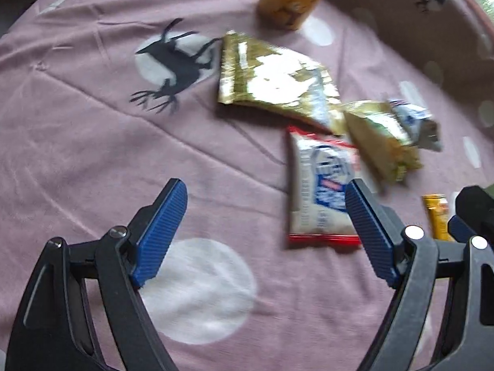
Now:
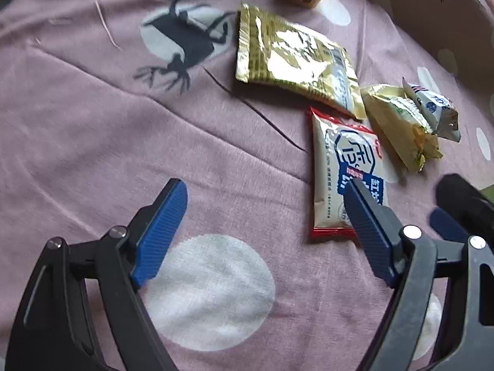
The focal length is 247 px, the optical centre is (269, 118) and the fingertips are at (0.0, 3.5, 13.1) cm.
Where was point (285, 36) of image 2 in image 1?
[266, 59]
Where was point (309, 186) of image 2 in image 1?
[288, 196]
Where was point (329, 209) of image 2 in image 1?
[306, 217]
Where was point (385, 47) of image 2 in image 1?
[367, 64]
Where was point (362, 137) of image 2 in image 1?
[340, 151]
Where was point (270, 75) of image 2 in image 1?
[252, 96]
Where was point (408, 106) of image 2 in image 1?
[386, 120]
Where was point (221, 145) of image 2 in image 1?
[206, 160]
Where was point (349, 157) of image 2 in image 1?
[326, 170]
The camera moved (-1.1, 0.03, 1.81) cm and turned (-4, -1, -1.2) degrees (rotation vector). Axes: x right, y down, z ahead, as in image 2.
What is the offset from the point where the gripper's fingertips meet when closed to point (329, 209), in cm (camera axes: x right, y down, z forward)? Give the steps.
Same point in image 1: (306, 217)
Lens distortion: too large to triangulate
Estimated depth ≈ 14.2 cm
Right of the camera ≈ 3.7 cm
Down from the camera ≈ 5.6 cm
From the fingertips = (right, down, depth) − fingertips = (3.7, 5.6, 14.2) − (0.0, 3.5, 13.1) = (3.7, 2.1, 1.1) cm
Would closing now pinch that exact spot? no
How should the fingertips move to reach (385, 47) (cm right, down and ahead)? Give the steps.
Same point in image 1: (367, 64)
Lens distortion: too large to triangulate
Estimated depth ≈ 29.7 cm
Right of the camera ≈ 15.6 cm
Down from the camera ≈ -9.5 cm
From the fingertips = (right, down, depth) − fingertips = (15.6, -9.5, 29.7) − (0.0, 3.5, 13.1) = (15.6, -13.0, 16.6) cm
Would closing now pinch that exact spot? no
